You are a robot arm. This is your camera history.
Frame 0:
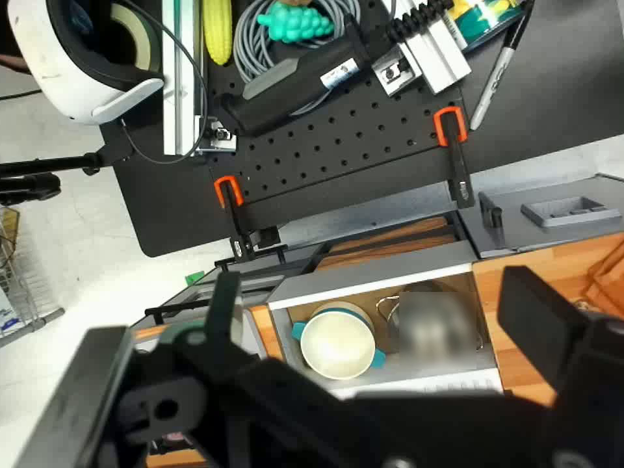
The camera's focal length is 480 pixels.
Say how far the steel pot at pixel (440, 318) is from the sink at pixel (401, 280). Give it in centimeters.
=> 10.0 centimeters
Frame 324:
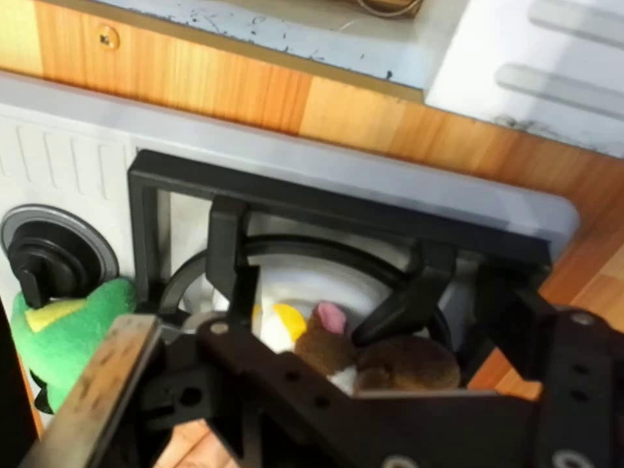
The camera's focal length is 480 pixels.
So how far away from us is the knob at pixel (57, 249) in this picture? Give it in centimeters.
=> 17.9 centimeters
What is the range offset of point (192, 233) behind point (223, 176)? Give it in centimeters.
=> 2.7 centimeters
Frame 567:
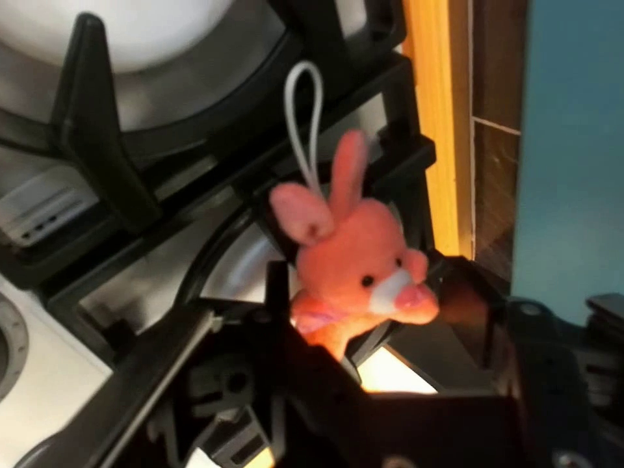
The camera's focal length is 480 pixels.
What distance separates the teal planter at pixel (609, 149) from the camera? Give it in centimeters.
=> 15.2 centimeters
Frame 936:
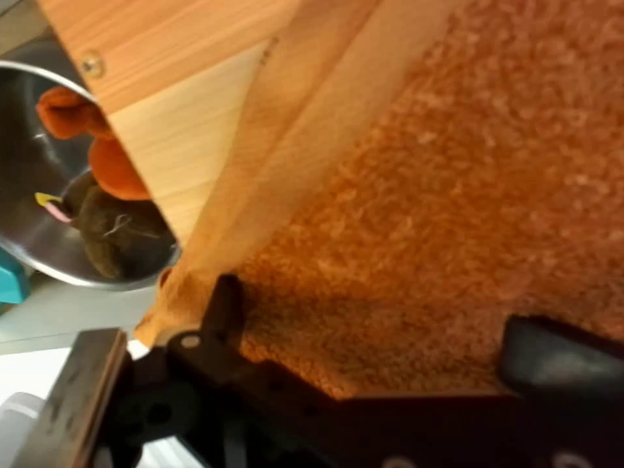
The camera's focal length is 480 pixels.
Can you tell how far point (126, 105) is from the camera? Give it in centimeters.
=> 13.8 centimeters
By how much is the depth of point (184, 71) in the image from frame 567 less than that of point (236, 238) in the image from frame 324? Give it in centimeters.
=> 2.1 centimeters
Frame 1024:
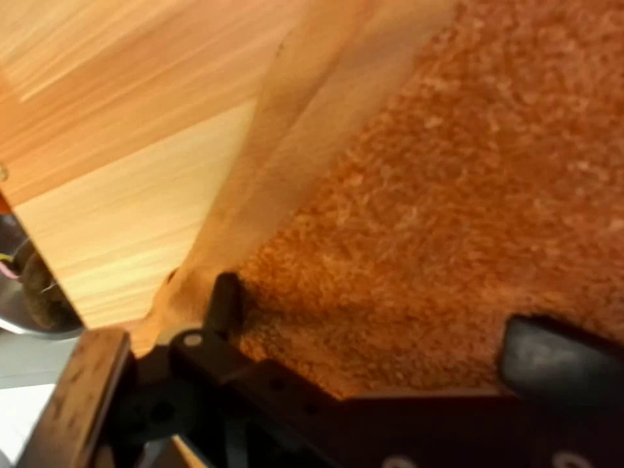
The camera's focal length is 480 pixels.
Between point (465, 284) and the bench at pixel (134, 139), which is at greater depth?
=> the bench at pixel (134, 139)
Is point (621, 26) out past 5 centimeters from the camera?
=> yes
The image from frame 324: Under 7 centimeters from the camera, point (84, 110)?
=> no
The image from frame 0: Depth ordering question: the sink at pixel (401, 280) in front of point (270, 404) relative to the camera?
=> no
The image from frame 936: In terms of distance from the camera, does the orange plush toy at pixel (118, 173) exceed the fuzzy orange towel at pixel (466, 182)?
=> yes
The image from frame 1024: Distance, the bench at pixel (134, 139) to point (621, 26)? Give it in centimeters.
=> 13.0 centimeters
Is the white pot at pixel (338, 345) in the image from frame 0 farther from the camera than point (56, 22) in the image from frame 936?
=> yes
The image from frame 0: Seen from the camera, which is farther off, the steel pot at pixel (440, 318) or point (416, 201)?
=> point (416, 201)
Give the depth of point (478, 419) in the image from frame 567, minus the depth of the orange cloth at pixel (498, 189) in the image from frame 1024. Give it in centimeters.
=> -2.8 centimeters
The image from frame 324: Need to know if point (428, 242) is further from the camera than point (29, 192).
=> no
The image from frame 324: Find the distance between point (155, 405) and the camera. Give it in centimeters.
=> 10.1 centimeters
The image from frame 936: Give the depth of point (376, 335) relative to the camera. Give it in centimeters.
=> 13.5 centimeters
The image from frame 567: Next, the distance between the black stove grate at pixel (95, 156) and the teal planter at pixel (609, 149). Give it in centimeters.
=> 14.9 centimeters
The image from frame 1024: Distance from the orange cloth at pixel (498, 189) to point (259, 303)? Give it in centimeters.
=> 7.4 centimeters
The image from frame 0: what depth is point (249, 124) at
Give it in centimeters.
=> 54.8 centimeters
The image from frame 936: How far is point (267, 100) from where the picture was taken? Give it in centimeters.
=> 12.2 centimeters
